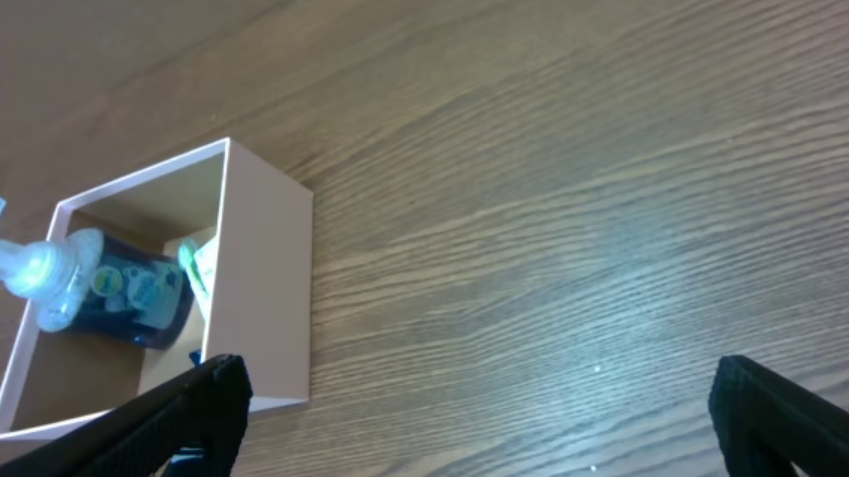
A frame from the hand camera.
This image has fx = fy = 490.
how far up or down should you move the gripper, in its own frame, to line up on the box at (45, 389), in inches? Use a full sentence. The TCP, moving up or down in the end effector's frame to center on the box at (45, 389), needs to go 8.2 inches down.
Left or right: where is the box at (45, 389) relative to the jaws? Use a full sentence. In the photo, the box at (45, 389) is found to the left of the gripper.
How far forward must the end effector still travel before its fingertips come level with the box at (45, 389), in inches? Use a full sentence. For the fingertips to be even with the box at (45, 389), the arm must advance 7.9 inches.
